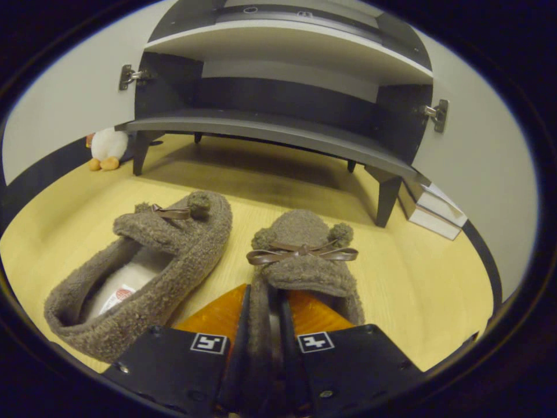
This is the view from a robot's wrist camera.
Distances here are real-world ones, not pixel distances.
need distance pixel column 108, row 220 to pixel column 331, row 96
About 544 millimetres
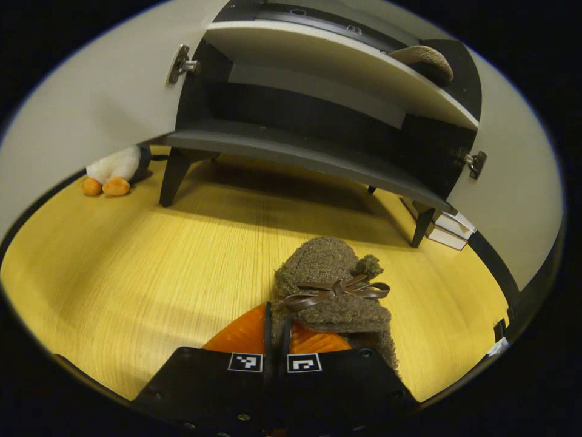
need distance pixel column 268, row 280 to pixel column 377, row 182
About 158 millimetres
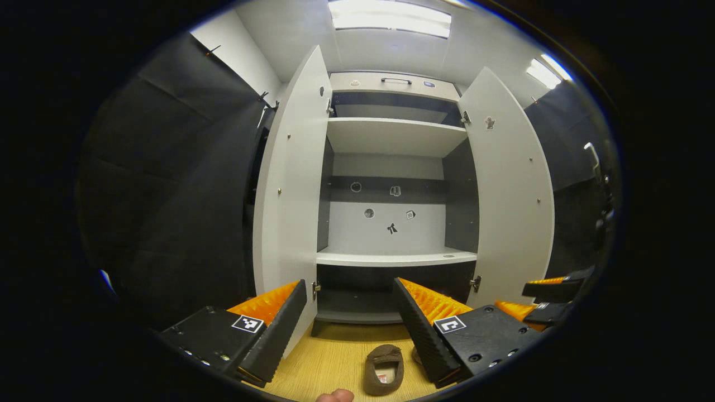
need distance pixel column 471, row 129 to pixel column 462, row 216
About 347 millimetres
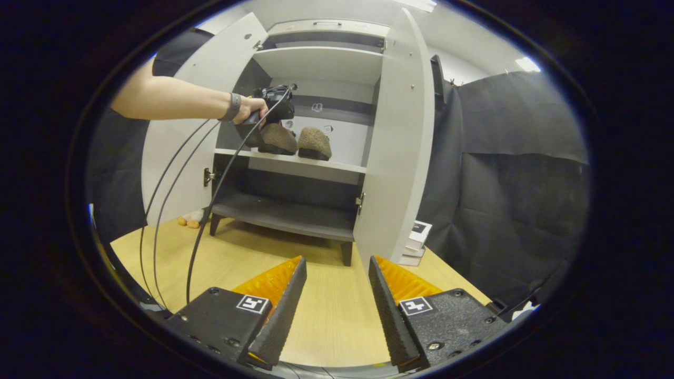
need distance pixel column 338, row 316 to pixel column 420, row 230
About 503 millimetres
